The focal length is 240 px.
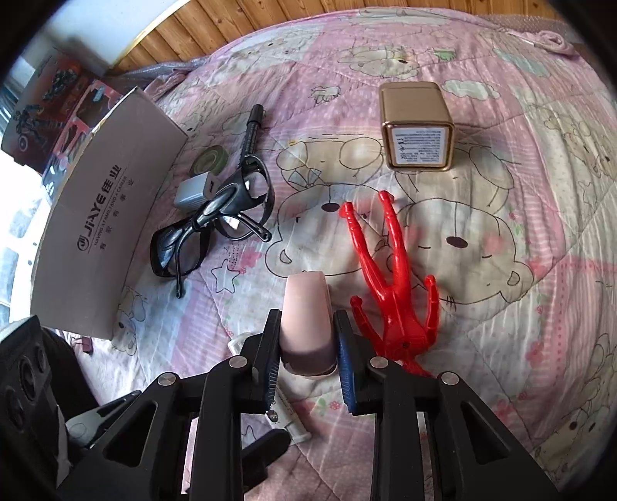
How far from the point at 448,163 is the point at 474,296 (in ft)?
0.30

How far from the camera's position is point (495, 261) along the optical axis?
111 mm

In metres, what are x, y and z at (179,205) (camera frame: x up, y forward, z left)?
(0.050, 0.209, 0.125)

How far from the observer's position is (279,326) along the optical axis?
0.11 metres

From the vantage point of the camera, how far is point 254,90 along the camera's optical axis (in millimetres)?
270

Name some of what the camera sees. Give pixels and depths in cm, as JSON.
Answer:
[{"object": "pink stapler", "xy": [307, 316], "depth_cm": 10.4}]

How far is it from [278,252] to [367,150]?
10.4 centimetres

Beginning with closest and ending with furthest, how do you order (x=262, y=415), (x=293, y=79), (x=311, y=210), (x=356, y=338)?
(x=356, y=338), (x=262, y=415), (x=311, y=210), (x=293, y=79)

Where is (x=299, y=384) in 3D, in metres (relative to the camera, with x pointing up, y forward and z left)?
(-0.079, 0.130, 0.004)

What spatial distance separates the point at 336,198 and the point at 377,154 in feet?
0.16

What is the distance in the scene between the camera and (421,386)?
0.07 meters

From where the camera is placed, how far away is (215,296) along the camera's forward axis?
0.17 metres

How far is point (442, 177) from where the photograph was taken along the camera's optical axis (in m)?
0.14

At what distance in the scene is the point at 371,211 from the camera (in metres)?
0.15

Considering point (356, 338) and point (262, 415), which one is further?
point (262, 415)

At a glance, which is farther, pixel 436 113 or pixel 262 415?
pixel 262 415

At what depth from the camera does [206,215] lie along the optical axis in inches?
6.49

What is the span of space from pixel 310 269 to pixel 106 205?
0.24 m
